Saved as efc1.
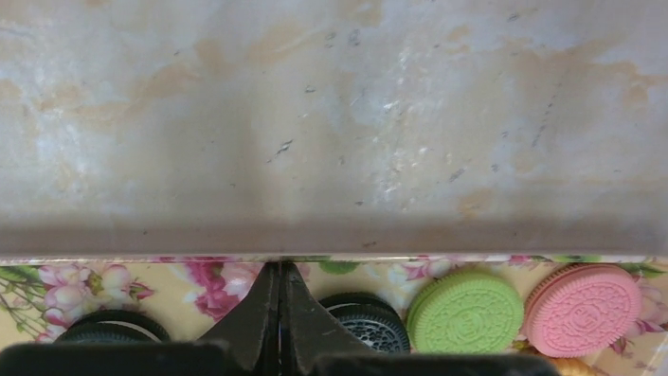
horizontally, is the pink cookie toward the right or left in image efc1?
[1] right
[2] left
1
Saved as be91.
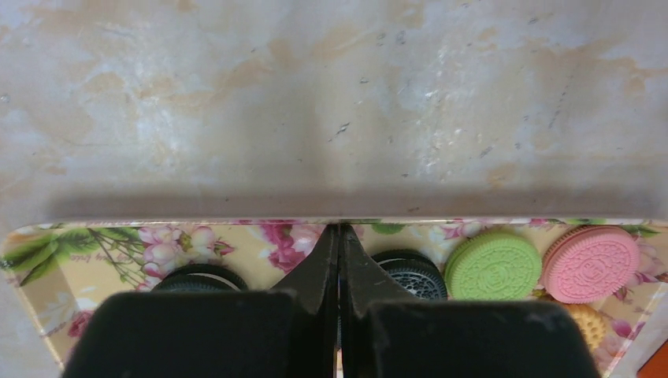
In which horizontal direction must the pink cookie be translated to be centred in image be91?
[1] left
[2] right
1
